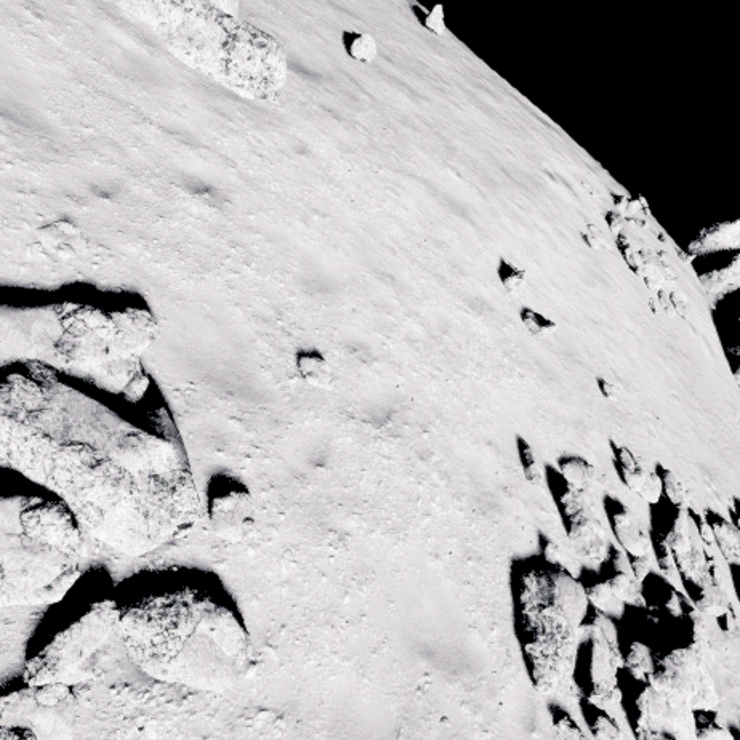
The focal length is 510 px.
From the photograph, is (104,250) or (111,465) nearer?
(111,465)

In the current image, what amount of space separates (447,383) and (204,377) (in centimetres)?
449

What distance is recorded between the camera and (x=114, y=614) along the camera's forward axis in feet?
12.0

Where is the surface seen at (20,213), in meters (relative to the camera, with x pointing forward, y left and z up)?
(5.23, 3.71, 1.64)

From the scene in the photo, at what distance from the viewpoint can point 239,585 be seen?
15.2 ft

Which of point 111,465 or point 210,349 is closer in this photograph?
point 111,465

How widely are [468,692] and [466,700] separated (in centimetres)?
9

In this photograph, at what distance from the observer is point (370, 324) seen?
8290 mm

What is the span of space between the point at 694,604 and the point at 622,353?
6.67m

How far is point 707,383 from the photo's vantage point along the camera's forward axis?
63.2ft

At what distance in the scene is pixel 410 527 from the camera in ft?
21.5

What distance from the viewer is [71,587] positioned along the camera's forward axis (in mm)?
3705

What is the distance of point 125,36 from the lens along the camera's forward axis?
824 centimetres

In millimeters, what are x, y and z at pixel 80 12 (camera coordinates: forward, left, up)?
(7852, 4384, 5344)

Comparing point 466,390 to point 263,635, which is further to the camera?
point 466,390

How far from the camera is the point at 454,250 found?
11.4 meters

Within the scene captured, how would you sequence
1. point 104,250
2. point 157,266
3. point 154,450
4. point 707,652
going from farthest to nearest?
point 707,652
point 157,266
point 104,250
point 154,450

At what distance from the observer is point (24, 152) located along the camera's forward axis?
5696 millimetres

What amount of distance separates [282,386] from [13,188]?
11.9 feet

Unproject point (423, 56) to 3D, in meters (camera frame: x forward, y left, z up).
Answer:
(16.35, -1.44, 9.08)

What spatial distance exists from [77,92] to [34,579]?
638cm

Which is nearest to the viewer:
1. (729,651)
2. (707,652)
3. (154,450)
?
(154,450)

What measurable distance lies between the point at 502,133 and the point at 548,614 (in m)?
14.9
